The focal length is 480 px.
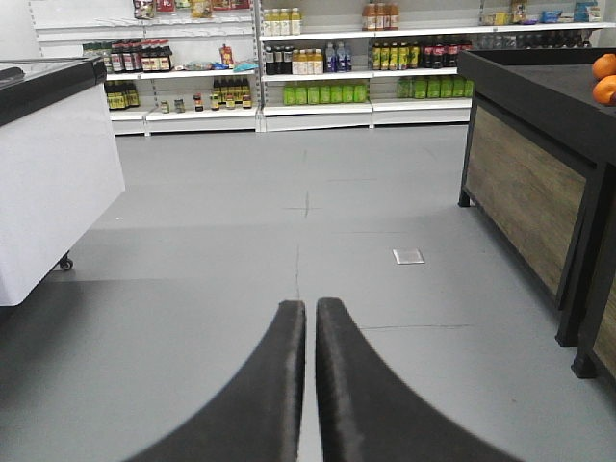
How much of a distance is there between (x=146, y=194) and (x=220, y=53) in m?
1.801

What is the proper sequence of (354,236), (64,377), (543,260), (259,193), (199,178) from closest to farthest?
(64,377), (543,260), (354,236), (259,193), (199,178)

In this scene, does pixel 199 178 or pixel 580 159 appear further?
pixel 199 178

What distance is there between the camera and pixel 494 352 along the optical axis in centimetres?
147.1

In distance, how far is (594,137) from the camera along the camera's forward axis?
1163mm

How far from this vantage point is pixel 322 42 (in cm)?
394.1

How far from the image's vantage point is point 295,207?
2.538m

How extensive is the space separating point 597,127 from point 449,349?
760 millimetres

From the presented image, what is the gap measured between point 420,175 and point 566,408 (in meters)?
1.794

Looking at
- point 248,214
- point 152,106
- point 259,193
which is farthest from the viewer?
point 152,106

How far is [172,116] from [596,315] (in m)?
3.421

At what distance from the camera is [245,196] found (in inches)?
106.31

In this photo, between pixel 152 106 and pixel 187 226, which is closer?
pixel 187 226

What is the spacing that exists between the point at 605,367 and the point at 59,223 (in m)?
1.558

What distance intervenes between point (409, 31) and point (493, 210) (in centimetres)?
224.9

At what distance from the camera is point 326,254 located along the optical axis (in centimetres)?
206.9

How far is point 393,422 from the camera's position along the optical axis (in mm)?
68

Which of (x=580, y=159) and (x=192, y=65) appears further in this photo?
(x=192, y=65)

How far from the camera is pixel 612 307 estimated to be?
117.3 cm

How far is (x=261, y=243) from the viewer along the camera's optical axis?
219.2 cm

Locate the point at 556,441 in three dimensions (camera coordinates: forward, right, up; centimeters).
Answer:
(117.5, 61.5, -55.3)

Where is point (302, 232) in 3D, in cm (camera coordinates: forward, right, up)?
(226.8, -1.5, -7.9)

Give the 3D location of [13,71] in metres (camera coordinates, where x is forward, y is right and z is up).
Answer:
(1.414, -0.857, 0.425)
